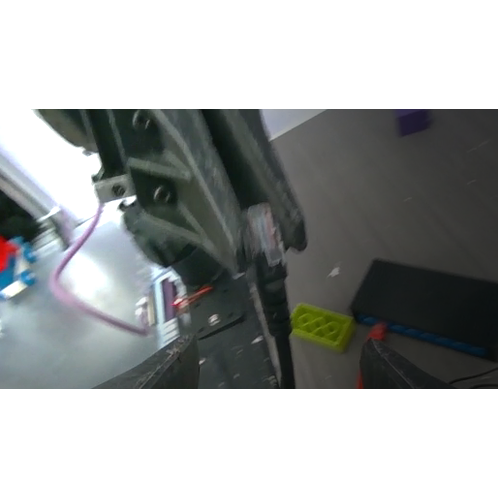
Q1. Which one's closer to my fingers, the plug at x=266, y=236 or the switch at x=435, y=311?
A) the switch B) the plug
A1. B

